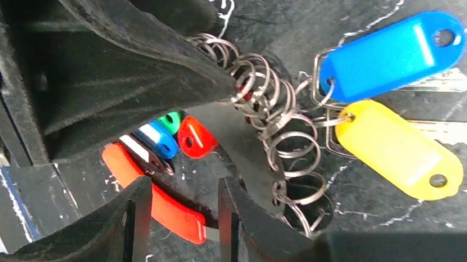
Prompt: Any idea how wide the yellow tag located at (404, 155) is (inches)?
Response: 0.8 inches

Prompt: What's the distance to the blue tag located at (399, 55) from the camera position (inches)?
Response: 4.9 inches

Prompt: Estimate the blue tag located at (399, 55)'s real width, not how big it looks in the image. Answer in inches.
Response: 0.9 inches

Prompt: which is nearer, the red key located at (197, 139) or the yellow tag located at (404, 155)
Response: the yellow tag

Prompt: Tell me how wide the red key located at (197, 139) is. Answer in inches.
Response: 0.8 inches

